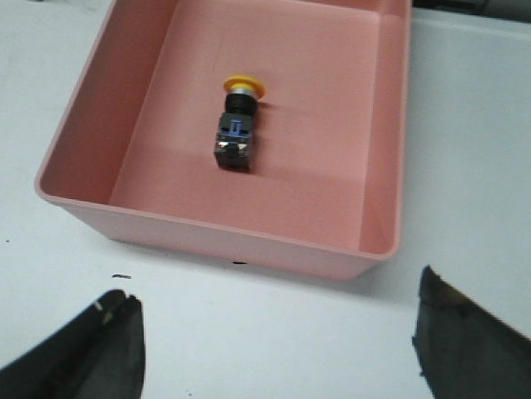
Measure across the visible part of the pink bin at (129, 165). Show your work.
Real span ≈ 23.5 cm
Edge pixels: (67, 112), (403, 128)
Span in pixels = √((403 - 67)² + (128 - 112)²) = 336 px
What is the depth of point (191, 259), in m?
0.389
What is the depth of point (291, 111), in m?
0.448
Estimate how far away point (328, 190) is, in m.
0.413
